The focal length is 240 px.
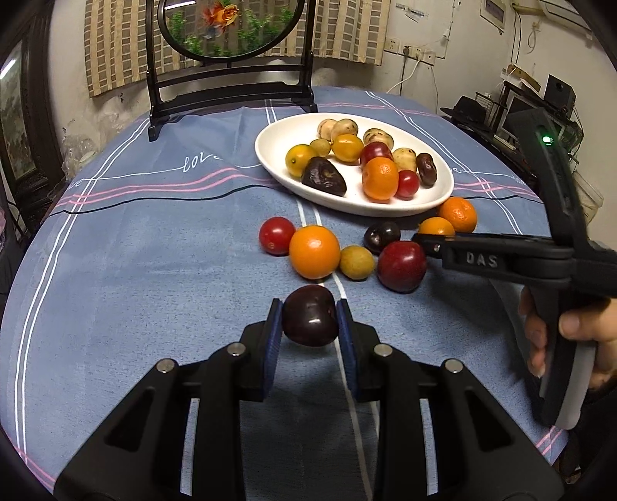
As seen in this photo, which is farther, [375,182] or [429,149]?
[429,149]

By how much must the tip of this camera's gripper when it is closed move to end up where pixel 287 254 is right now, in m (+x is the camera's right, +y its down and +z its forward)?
(-0.016, -0.026, 0.062)

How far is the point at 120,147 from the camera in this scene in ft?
1.046

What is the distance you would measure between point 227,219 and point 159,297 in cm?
9.7

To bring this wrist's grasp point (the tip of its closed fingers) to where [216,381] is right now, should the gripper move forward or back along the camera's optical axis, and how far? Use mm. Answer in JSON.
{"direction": "back", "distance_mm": 71}

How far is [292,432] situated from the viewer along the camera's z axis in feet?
0.344

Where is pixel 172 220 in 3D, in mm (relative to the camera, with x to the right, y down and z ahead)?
(-135, -24, 208)

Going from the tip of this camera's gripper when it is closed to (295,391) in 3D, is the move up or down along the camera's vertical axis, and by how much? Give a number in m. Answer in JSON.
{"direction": "down", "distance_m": 0.054}

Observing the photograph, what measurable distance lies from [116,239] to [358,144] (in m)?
0.299

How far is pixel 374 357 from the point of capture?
0.245ft

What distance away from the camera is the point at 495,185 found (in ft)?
1.013

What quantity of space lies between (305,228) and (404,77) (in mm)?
1325

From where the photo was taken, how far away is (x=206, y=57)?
33.8 cm

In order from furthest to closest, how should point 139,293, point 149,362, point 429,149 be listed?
point 429,149, point 139,293, point 149,362

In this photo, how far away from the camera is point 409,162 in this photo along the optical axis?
0.262 metres

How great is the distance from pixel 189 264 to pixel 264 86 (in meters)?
0.445

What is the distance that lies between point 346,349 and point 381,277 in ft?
0.321

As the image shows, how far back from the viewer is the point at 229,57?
35.8 centimetres

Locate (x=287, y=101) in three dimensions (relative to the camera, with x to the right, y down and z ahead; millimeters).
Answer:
(-53, -359, 519)

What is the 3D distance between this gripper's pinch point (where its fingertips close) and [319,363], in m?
0.041

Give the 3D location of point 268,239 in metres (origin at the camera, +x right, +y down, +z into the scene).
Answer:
(-0.030, -0.004, 0.181)

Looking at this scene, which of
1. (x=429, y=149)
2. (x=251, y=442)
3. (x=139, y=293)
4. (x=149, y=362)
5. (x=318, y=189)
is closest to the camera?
(x=251, y=442)

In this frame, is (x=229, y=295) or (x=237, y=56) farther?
(x=237, y=56)

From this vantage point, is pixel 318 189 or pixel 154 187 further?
pixel 154 187

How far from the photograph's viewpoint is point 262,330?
0.092 metres

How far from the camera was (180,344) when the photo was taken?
5.27 inches

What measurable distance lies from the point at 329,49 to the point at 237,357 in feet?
3.835
